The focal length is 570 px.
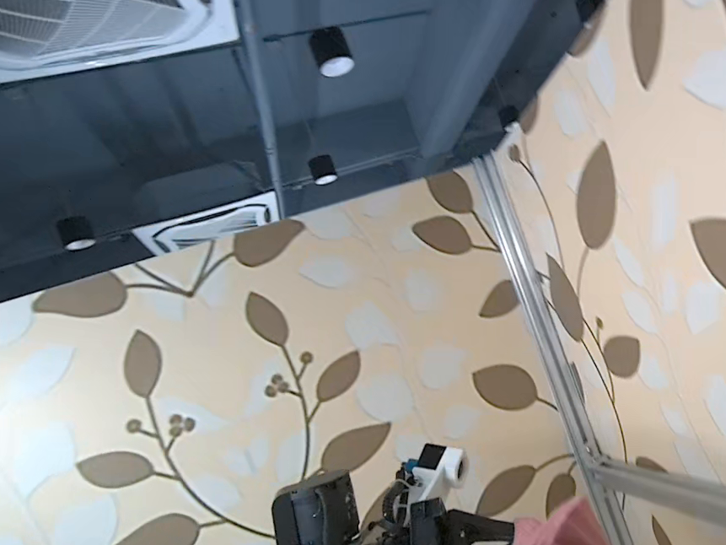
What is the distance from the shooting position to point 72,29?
2.338 m

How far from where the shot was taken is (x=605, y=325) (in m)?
0.729

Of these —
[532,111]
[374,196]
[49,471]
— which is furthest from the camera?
[374,196]

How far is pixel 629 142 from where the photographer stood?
57.1 cm

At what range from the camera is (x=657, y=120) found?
516mm

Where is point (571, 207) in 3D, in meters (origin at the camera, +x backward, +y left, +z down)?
(-0.735, -0.285, -0.084)

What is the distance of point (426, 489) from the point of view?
578mm

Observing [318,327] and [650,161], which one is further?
[318,327]

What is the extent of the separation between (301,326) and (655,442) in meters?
0.538

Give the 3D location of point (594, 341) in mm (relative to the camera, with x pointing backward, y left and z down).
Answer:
(-777, -340, 95)

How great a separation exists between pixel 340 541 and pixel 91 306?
50.6 centimetres

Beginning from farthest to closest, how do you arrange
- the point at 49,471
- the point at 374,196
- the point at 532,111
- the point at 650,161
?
the point at 374,196
the point at 49,471
the point at 532,111
the point at 650,161

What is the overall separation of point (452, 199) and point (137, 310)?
1.581 ft

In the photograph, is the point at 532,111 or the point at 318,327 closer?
the point at 532,111

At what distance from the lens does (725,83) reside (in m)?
0.421

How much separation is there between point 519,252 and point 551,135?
24.0 cm

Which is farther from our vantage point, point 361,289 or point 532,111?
point 361,289

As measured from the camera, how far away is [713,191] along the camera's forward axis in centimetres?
46.5

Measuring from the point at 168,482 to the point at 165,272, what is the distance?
0.268 metres

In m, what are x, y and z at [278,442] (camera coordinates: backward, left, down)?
(-0.869, 0.109, 0.230)

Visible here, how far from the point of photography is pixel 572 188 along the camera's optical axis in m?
0.716

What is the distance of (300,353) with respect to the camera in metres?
0.894

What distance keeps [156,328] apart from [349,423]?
290 mm
